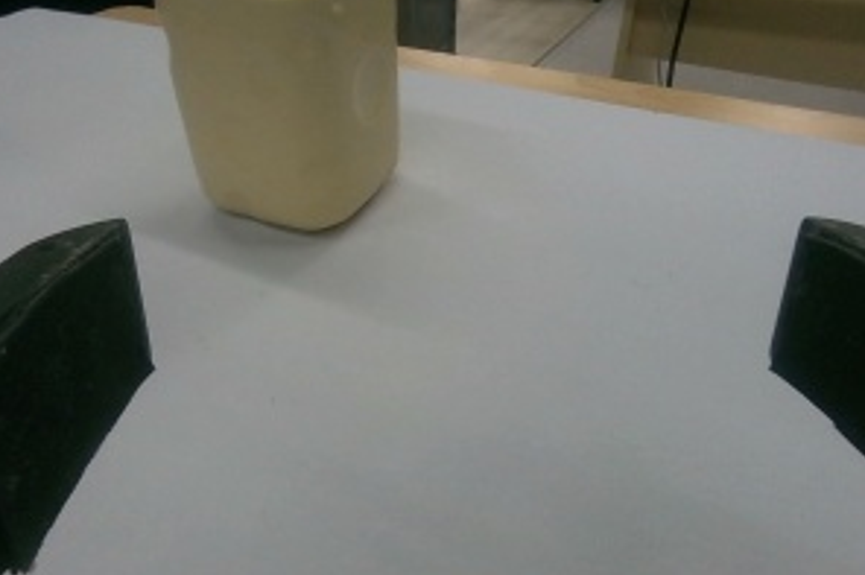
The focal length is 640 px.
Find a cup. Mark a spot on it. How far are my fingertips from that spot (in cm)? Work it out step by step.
Where the fingertips would meet: pixel (464, 293), depth ≈ 11.2 cm
Cup: pixel (287, 83), depth ≈ 25.2 cm
Forward = object depth − fingertip depth = 25.2 − 11.2 = 14.0 cm
Right of the fingertips ≈ -5.9 cm
Down from the fingertips ≈ -7.5 cm
Straight-line distance = √(forward² + right² + down²) = √(14.0² + (-5.9)² + (-7.5)²) = 16.9 cm
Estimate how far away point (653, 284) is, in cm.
27.0
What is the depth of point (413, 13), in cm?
189.5
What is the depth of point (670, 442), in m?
0.204
